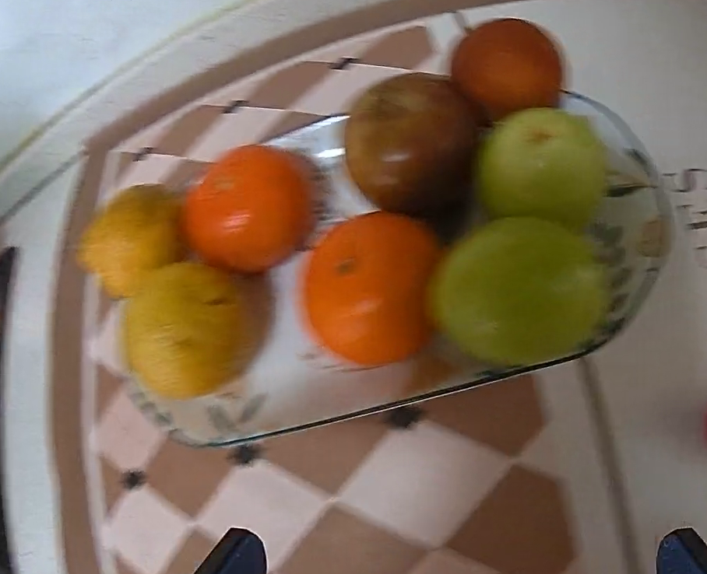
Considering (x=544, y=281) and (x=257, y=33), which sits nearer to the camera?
(x=544, y=281)

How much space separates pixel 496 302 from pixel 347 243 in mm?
63

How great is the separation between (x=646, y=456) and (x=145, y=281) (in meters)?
0.234

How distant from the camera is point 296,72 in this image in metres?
0.323

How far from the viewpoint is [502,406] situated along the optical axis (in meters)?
0.194

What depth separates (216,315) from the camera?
0.642ft

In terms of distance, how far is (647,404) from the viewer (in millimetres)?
173

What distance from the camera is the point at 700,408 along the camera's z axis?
0.163 metres

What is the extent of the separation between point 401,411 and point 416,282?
66mm

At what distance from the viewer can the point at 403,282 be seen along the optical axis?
17.3cm

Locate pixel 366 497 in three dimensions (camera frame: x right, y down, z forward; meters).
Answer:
(0.004, 0.093, 0.198)

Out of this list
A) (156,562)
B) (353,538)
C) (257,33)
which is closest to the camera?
(353,538)

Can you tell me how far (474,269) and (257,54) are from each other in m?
0.293

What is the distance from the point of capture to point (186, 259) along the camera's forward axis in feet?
0.746

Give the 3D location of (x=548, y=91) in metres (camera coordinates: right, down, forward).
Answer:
(0.077, -0.088, 0.181)

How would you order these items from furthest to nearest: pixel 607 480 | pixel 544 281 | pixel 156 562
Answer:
pixel 156 562
pixel 607 480
pixel 544 281

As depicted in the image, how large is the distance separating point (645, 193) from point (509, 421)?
0.122m

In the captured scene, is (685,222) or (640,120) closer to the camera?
(685,222)

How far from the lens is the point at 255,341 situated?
9.34 inches

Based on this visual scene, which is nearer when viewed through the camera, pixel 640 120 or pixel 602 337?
pixel 602 337

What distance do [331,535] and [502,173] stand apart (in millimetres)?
172

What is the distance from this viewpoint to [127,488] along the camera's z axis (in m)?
0.245

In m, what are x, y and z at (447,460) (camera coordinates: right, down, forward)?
(0.040, 0.074, 0.193)
